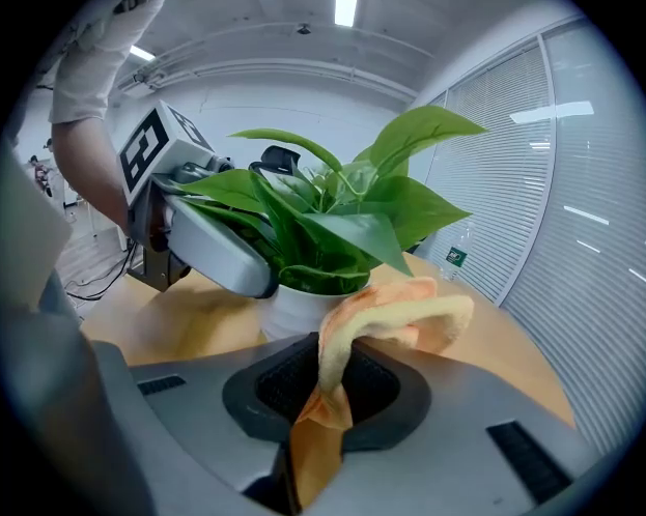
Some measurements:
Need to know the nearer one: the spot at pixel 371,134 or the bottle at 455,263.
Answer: the bottle at 455,263
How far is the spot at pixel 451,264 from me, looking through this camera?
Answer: 47.1 cm
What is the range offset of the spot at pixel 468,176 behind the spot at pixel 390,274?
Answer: 34.5 cm
